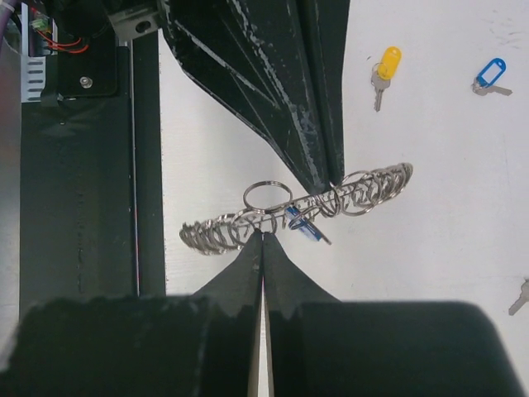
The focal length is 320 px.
Input: Is the gripper currently to the right of the yellow key, so that it must move left? (yes/no)
Output: No.
Input: Please estimate how far the yellow key lies ahead of the gripper tips along its pointing axis. In cm, please.
Output: 32.0
